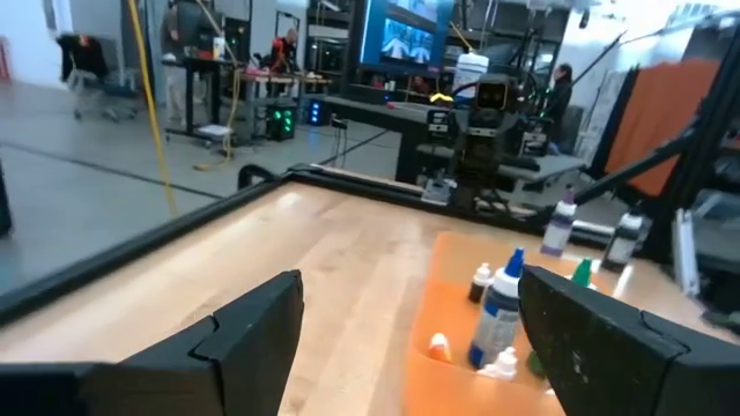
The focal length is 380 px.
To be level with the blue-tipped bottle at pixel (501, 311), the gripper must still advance 18 centimeters.
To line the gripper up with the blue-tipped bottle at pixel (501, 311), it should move 10 centimeters to the right and 14 centimeters down.
